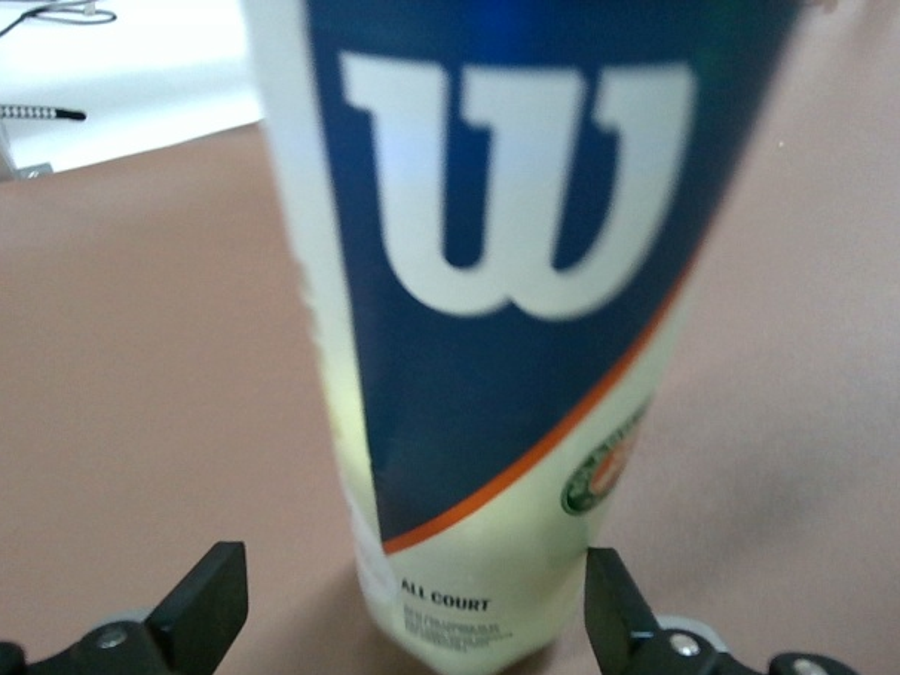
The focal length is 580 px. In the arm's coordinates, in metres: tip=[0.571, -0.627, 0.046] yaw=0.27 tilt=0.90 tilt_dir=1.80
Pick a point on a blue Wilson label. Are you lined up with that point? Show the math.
Blue Wilson label: pixel (532, 155)
Where the gripper would land if lowered straight down: (419, 643)
Error right in the image ≈ 0.016 m
Error up in the image ≈ -0.009 m, after correcting for the viewing angle (in raw pixels, the point is above the landing spot)
Image right, in the arm's axes = (cos(yaw), sin(yaw)) = (cos(0.27), sin(0.27)) = (0.964, 0.267)
Image up, in the arm's axes = (-sin(yaw), cos(yaw)) = (-0.267, 0.964)
Move = error right × image right + error up × image up = 0.016 × (0.964, 0.267) + (-0.009) × (-0.267, 0.964) = (0.018, -0.004) m
Goal = tip + move = (0.571, -0.627) + (0.018, -0.004) = (0.589, -0.631) m
Distance to move = √(0.018² + (-0.004)²) = 0.018 m
Lined up (within 0.02 m)? 0.018 < 0.02, so yes
